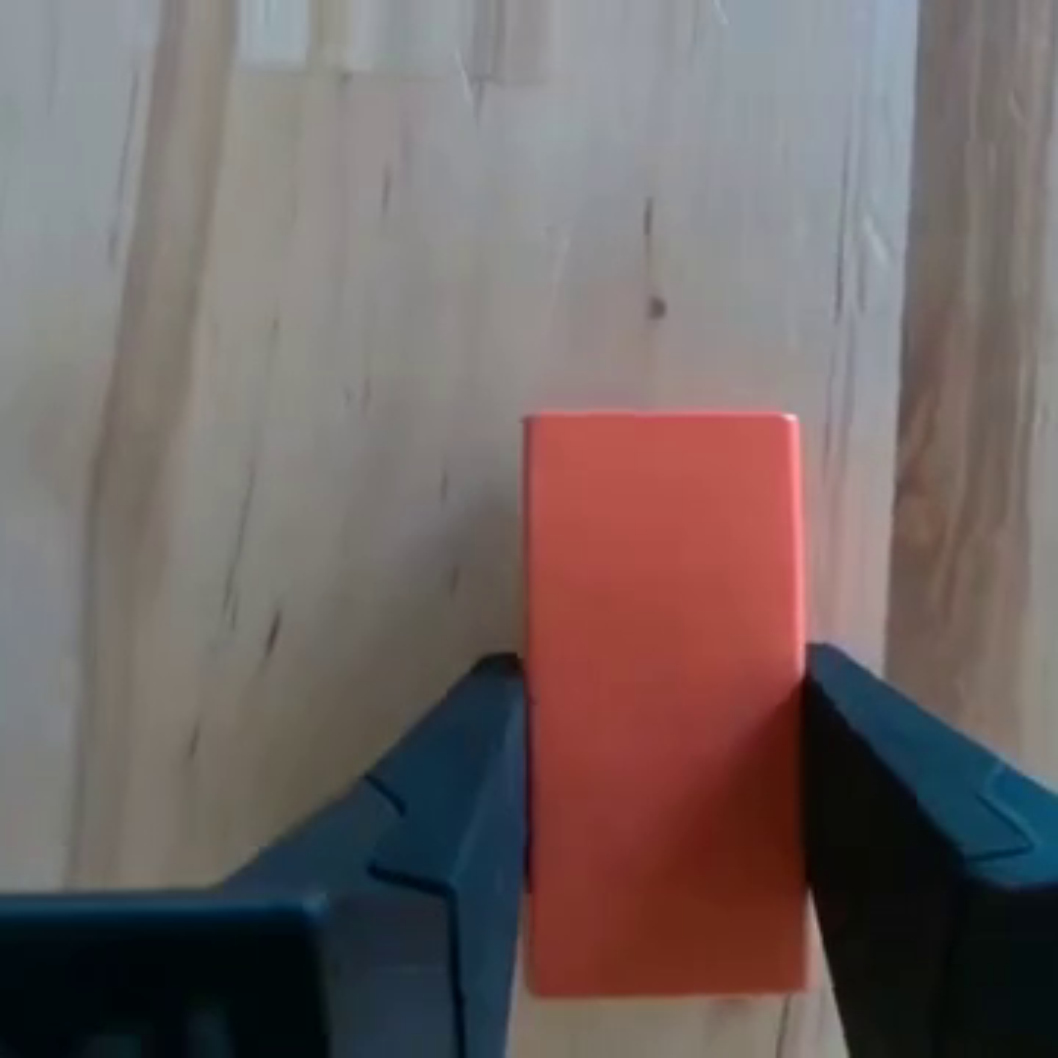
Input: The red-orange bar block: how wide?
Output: 2.6 cm
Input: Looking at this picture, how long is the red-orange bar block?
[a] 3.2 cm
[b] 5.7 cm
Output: b
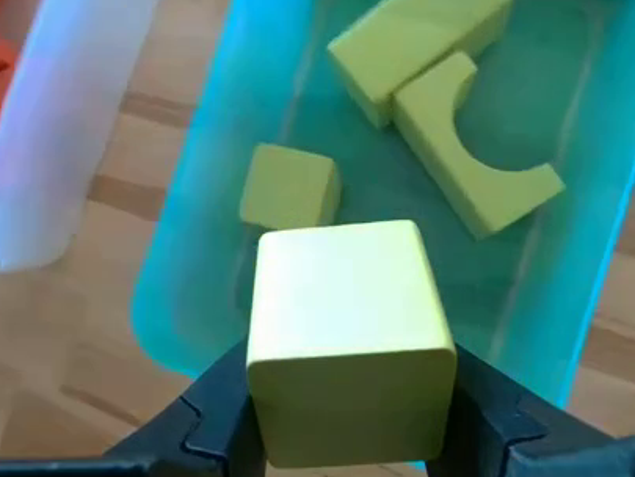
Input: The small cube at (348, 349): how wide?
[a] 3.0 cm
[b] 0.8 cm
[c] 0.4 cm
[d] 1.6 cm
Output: a
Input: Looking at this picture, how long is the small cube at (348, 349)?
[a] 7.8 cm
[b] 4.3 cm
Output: b
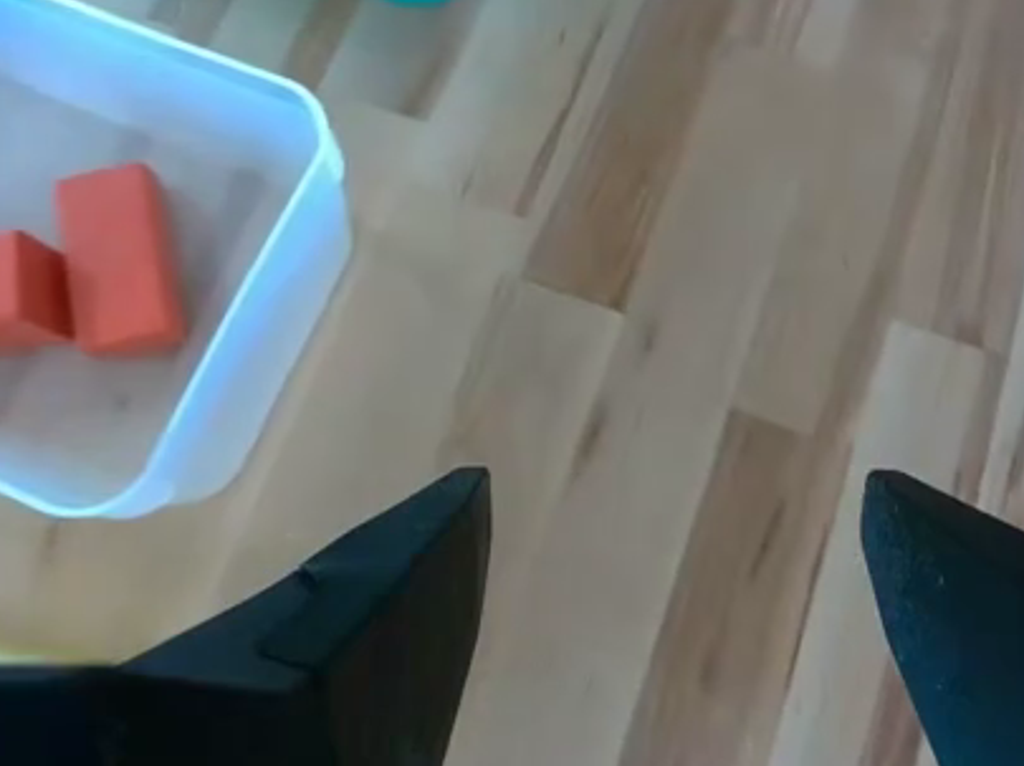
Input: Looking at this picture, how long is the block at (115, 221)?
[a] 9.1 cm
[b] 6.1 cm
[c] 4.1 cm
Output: b
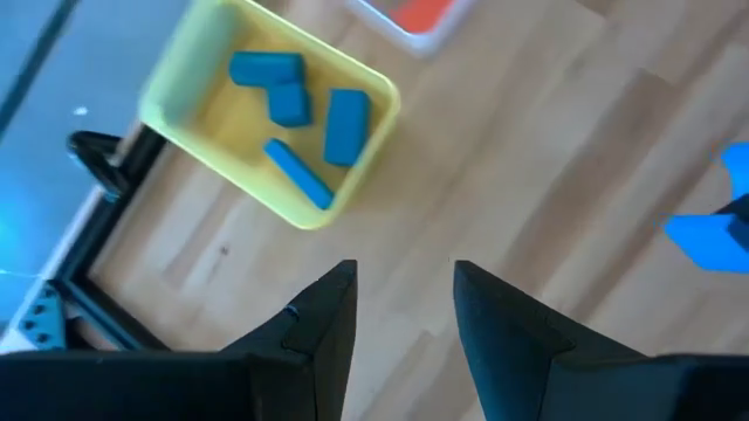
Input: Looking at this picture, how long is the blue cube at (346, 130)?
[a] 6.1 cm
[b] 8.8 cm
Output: a
